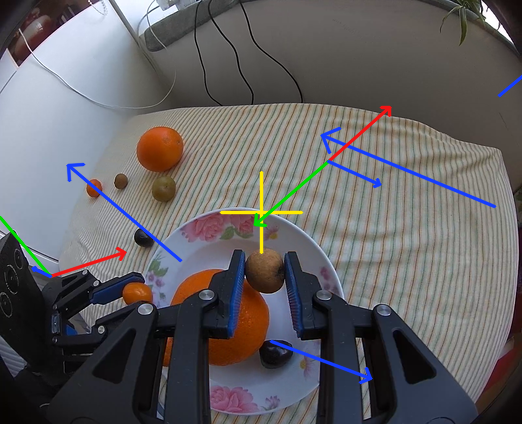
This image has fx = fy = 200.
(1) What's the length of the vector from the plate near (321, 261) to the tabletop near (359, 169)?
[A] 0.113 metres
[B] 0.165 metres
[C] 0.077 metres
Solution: [A] 0.113 metres
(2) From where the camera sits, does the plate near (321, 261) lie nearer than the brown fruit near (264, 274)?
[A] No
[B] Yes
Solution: [A] No
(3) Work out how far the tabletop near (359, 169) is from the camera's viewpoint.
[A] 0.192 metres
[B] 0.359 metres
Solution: [A] 0.192 metres
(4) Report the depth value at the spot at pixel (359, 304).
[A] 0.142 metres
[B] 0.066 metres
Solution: [A] 0.142 metres
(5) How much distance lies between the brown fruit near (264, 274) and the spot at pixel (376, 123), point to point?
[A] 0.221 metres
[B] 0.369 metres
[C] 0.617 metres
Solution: [A] 0.221 metres
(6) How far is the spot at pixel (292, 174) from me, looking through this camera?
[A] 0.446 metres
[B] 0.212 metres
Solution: [B] 0.212 metres
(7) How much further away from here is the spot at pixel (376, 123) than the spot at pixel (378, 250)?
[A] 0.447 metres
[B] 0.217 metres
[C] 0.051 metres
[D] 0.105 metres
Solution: [C] 0.051 metres
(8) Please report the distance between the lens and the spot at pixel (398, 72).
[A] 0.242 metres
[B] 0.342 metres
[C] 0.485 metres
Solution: [A] 0.242 metres
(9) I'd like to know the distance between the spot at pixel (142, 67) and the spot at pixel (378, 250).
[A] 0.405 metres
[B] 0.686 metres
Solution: [B] 0.686 metres
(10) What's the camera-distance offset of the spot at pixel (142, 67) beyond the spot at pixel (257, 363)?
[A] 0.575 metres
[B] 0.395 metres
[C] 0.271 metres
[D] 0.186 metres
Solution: [C] 0.271 metres
